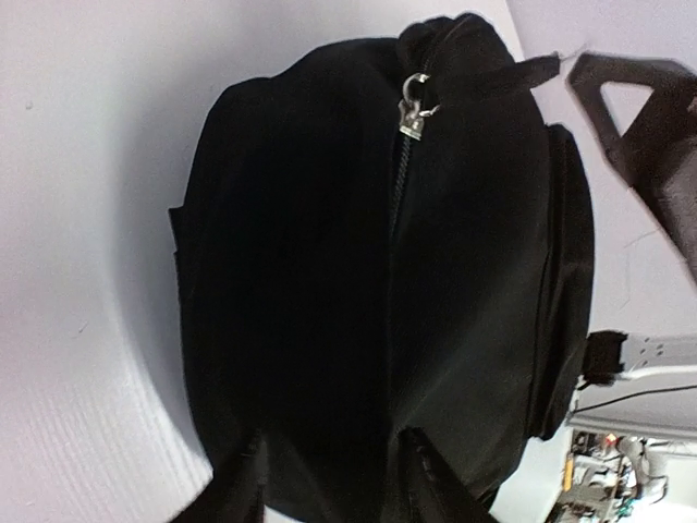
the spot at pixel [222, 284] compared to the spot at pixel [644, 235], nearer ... spot at pixel [222, 284]
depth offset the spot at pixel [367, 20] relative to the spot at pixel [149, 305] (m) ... 0.118
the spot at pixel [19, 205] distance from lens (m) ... 0.132
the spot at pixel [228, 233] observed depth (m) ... 0.140
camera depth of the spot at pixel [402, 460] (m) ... 0.092
